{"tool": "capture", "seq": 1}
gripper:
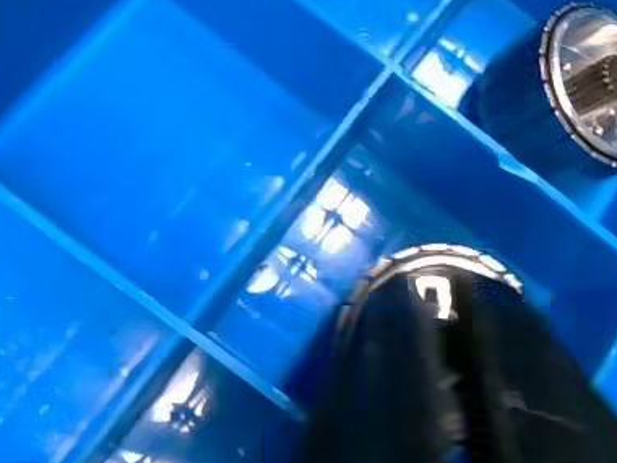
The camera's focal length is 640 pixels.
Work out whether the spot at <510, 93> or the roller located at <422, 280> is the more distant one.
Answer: the spot at <510, 93>
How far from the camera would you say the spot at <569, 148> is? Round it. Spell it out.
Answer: twelve centimetres
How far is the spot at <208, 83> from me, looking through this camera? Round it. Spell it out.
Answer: thirteen centimetres
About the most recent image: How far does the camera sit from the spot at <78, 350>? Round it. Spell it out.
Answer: twelve centimetres
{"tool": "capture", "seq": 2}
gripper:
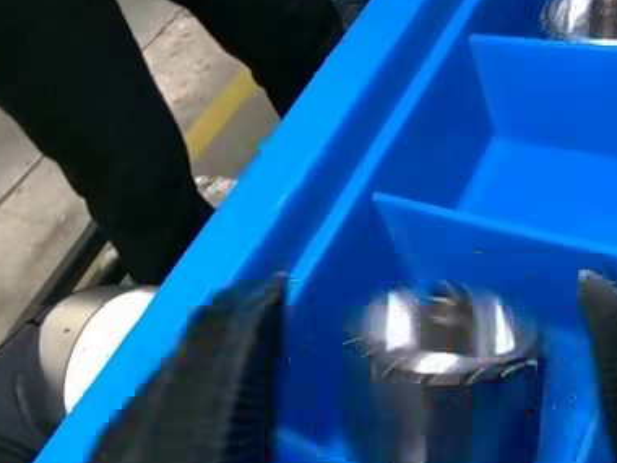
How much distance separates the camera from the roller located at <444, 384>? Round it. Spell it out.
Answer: ten centimetres
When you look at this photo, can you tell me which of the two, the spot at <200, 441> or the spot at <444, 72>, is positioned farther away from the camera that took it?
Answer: the spot at <444, 72>
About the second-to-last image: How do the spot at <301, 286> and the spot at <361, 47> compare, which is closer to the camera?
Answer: the spot at <361, 47>
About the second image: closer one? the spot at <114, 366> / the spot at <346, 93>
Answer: the spot at <114, 366>
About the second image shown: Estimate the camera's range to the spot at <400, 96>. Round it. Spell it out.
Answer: fourteen centimetres
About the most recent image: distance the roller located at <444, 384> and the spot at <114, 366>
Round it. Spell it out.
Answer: six centimetres
